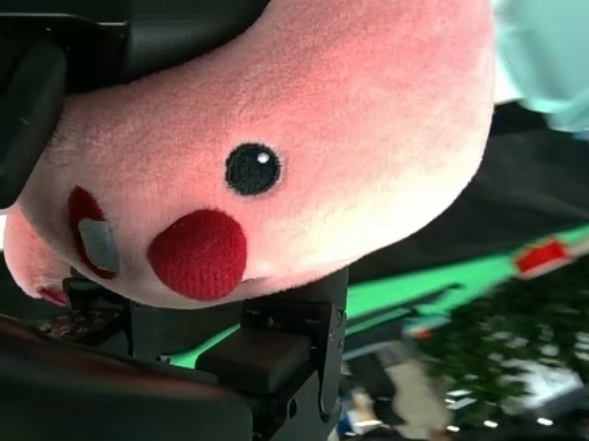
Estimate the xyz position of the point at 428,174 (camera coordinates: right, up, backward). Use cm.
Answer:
(2.3, 0.8, -9.3)

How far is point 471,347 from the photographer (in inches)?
149.41

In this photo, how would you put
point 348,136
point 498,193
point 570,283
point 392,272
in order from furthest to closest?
point 570,283 → point 498,193 → point 392,272 → point 348,136

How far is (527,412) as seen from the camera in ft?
11.87

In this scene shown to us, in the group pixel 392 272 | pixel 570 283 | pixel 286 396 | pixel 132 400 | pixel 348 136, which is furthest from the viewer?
pixel 570 283

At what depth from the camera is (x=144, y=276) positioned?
0.09 meters

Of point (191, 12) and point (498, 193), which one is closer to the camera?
point (191, 12)

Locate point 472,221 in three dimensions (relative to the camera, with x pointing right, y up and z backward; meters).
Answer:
(0.283, -0.003, -0.861)

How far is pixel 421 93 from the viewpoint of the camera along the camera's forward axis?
0.292 ft

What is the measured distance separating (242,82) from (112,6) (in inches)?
0.81

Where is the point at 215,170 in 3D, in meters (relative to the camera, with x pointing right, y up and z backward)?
(-0.012, 0.007, -0.080)

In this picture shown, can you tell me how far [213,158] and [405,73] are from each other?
3.4 centimetres

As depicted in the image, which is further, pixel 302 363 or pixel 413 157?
pixel 302 363

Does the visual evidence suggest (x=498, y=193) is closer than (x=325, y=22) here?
No

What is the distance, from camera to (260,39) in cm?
8.4

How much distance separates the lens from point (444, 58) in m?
0.09

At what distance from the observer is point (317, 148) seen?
84mm

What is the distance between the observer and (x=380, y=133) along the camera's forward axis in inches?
3.44

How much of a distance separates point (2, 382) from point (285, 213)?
0.05 metres

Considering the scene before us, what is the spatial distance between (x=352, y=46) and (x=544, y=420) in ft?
13.38

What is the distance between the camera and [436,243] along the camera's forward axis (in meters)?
0.82

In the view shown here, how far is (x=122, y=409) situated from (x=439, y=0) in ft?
0.25
